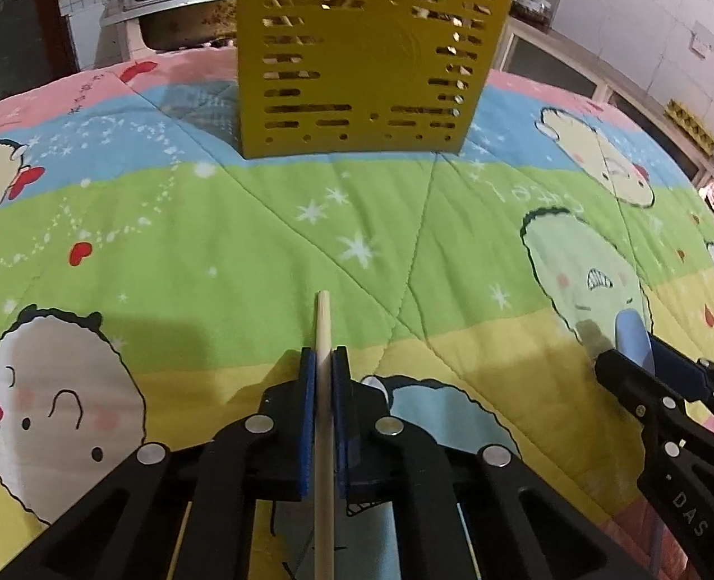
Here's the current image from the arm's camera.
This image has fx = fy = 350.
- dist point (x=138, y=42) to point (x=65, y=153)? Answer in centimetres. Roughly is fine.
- ~80 centimetres
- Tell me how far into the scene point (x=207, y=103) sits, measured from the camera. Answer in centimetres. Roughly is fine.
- Close to 21 centimetres.
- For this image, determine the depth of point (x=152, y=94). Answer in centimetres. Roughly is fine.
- That's 21 centimetres.
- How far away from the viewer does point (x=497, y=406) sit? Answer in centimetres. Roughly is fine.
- That's 13 centimetres.
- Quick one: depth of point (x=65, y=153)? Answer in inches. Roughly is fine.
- That's 6 inches.
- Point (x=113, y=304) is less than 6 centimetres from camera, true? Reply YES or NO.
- NO.
